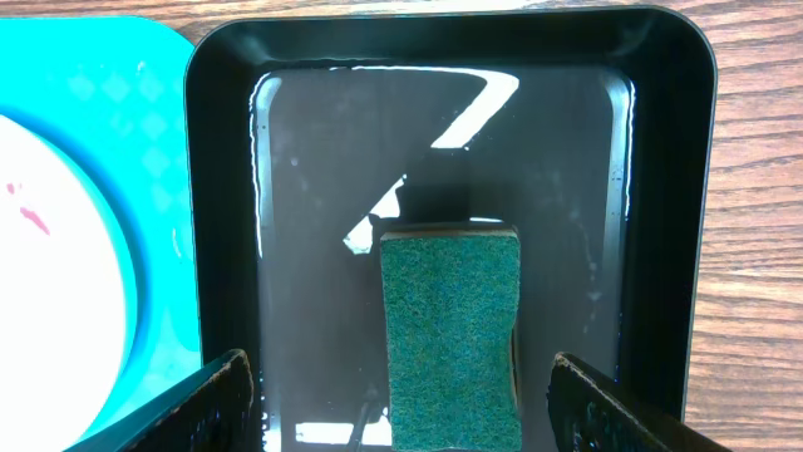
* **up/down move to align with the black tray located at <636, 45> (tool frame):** 6.9 cm up
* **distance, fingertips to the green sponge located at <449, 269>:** 7.0 cm
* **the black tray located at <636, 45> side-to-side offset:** 9.0 cm right
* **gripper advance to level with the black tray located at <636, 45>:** 9.6 cm
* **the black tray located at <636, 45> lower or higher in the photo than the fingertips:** higher
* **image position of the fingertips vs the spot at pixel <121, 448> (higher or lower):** higher
